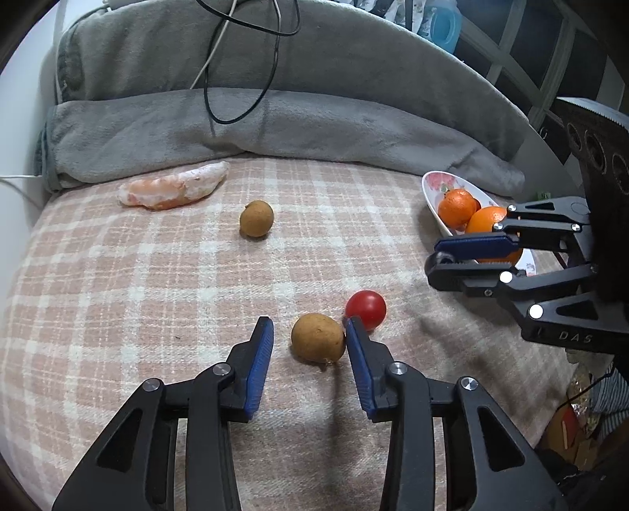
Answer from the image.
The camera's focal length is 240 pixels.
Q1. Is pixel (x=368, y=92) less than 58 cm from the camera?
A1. Yes.

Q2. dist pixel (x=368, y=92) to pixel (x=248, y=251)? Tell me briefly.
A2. Best guess: 26 cm.

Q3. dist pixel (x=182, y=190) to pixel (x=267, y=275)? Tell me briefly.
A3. It's about 10 cm.

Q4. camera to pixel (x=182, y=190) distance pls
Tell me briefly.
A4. Estimated at 17 cm.

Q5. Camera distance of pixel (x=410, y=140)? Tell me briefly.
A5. The camera is 28 cm from pixel (x=410, y=140).

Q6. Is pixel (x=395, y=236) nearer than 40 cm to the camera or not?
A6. Yes.

